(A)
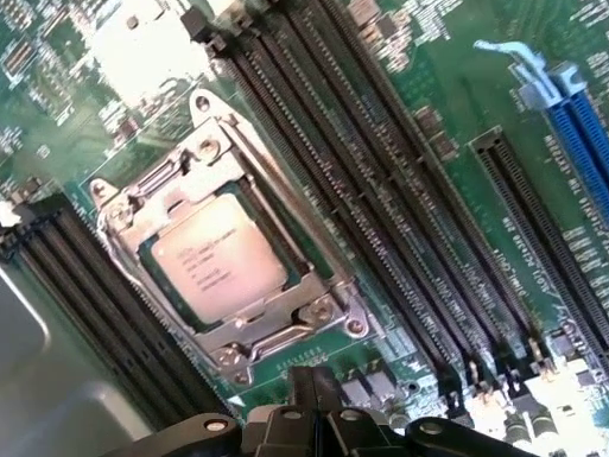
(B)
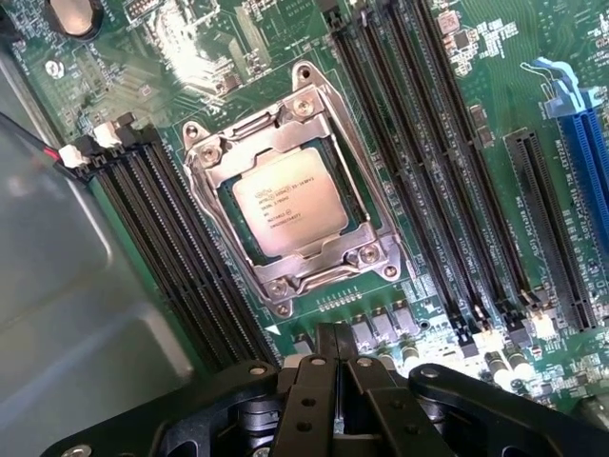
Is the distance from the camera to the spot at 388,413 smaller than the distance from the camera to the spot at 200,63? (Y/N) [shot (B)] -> Y.
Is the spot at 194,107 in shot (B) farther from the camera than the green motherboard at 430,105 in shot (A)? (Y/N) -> Y.
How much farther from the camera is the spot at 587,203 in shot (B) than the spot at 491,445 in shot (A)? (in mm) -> 56 mm.
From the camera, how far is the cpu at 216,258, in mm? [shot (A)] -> 167 mm.
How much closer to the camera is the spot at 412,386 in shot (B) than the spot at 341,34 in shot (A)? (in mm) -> 39 mm.
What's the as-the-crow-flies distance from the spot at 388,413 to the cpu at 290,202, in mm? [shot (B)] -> 101 mm.
